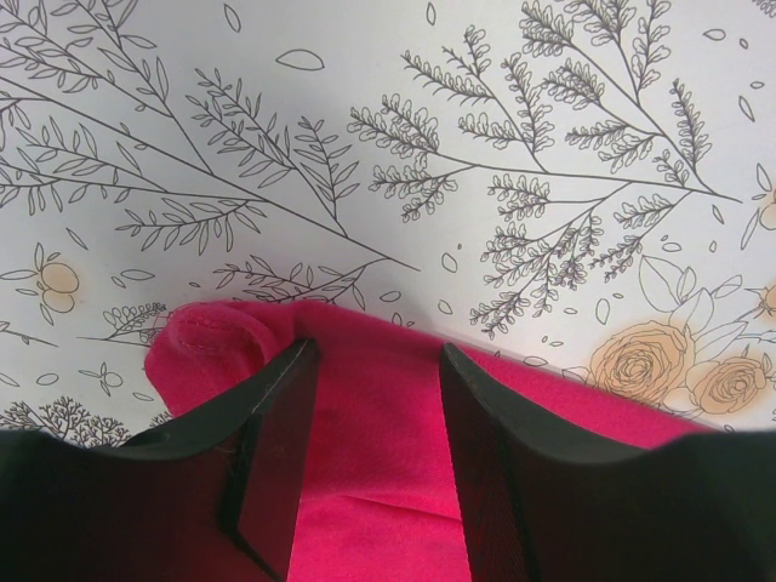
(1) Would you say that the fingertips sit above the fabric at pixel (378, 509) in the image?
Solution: yes
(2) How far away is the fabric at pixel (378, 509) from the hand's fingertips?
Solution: 6.5 centimetres
